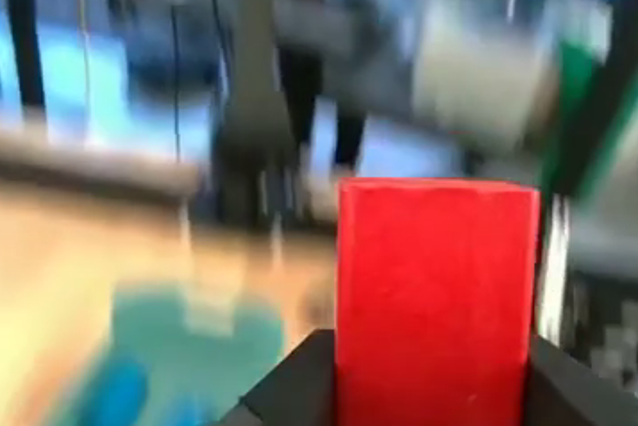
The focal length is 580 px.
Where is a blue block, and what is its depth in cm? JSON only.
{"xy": [115, 398], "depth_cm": 44.6}
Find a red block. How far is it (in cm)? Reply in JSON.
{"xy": [436, 235], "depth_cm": 8.9}
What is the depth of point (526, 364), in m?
0.09
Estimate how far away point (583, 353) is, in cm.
78.6
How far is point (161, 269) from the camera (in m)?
0.62
